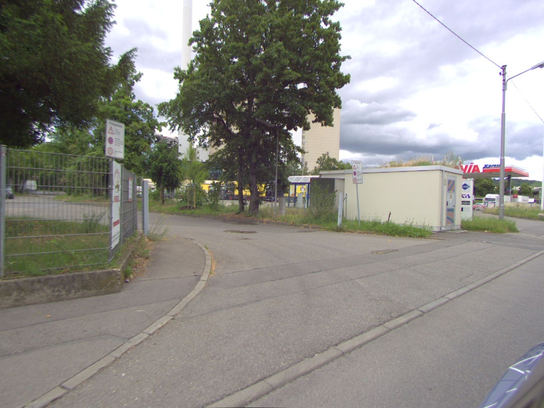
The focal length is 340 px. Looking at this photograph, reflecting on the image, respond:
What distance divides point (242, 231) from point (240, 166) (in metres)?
8.39

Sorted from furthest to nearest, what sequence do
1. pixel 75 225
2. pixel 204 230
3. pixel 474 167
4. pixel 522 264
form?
pixel 474 167, pixel 204 230, pixel 522 264, pixel 75 225

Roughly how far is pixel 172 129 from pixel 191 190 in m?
6.12

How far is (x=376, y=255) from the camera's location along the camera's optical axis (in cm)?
886

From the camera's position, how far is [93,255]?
5075 mm

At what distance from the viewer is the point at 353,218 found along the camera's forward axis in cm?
1632

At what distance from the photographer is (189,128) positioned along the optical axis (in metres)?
18.1

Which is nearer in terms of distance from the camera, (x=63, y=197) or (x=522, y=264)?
(x=63, y=197)

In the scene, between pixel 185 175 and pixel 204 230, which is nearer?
pixel 204 230

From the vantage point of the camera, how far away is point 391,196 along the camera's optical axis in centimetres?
1683

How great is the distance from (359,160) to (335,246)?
6.55 meters

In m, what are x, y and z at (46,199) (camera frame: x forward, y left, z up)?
(3.96, 2.77, 0.05)

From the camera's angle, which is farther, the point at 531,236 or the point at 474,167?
the point at 474,167

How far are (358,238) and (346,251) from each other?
340 centimetres

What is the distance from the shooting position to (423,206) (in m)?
15.8

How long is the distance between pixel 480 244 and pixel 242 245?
27.2 ft

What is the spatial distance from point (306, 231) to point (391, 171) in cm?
574

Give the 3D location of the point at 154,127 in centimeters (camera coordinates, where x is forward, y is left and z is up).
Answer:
(3354, 1199, 747)

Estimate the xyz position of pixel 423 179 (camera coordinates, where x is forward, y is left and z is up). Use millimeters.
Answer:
(15763, -6813, 1058)

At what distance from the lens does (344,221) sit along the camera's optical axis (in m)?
16.6

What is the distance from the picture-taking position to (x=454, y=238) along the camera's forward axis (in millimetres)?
13440

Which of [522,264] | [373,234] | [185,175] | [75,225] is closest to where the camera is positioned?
[75,225]

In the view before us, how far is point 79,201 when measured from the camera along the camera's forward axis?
4256mm
